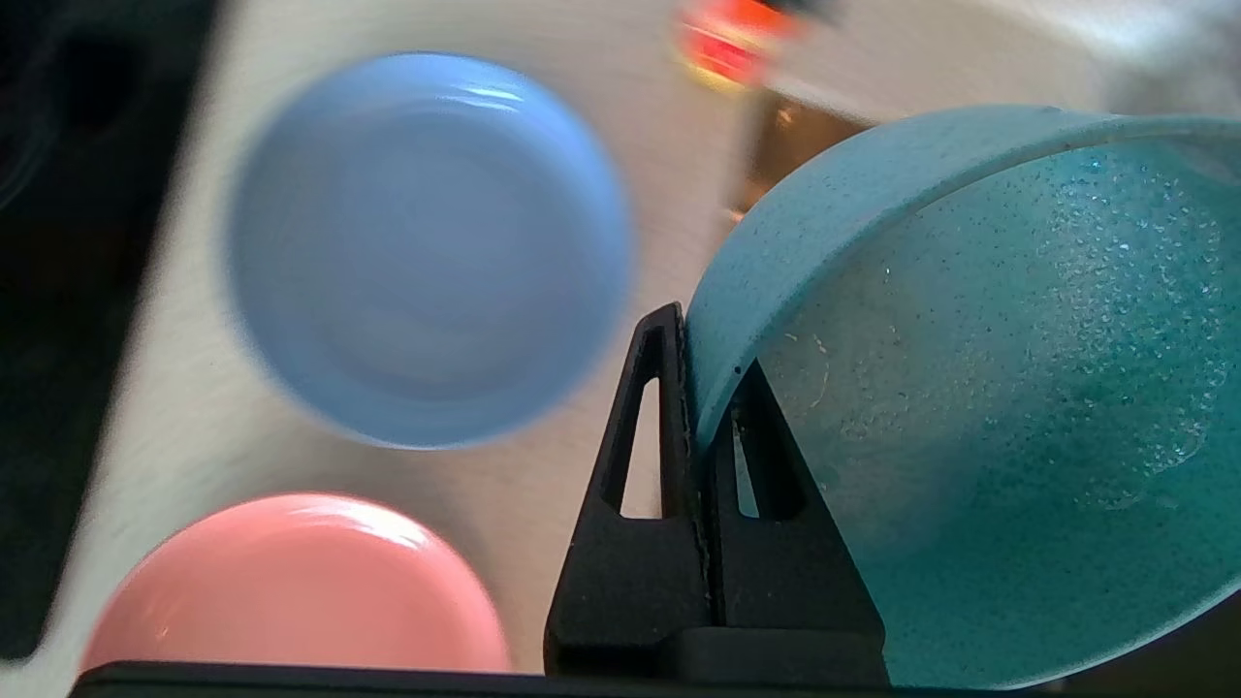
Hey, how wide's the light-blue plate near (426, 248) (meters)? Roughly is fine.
0.21
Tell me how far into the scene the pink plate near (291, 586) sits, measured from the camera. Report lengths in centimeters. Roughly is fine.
33
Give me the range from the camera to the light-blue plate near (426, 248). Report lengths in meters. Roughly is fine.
0.34
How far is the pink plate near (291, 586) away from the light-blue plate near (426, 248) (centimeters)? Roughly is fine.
19
